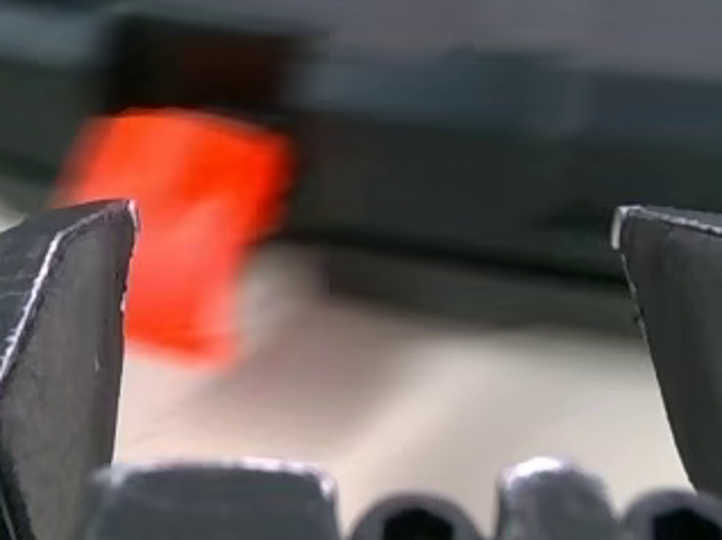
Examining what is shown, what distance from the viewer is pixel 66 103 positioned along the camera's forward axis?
0.503 ft

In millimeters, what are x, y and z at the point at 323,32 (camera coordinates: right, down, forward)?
(-6, -38, 143)

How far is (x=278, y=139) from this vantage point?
147 mm

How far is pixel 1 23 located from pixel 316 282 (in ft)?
0.244

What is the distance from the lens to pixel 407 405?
0.165 m

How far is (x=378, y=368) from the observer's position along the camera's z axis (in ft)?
0.553

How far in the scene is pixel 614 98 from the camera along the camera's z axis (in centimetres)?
13.8

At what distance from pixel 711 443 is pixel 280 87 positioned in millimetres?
87

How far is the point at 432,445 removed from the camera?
16.0cm

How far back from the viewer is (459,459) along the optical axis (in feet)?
0.520

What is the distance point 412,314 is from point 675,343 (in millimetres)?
83

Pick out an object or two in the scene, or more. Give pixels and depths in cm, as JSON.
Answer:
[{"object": "latch", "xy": [180, 223], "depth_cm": 13.6}]

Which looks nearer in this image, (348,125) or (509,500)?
(509,500)

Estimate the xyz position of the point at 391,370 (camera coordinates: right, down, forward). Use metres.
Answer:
(0.006, 0.018, 0.168)

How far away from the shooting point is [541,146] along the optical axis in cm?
13.9

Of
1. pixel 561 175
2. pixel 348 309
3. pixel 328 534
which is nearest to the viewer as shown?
pixel 328 534

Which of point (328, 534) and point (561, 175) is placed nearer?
point (328, 534)

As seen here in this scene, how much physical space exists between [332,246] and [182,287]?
0.039m
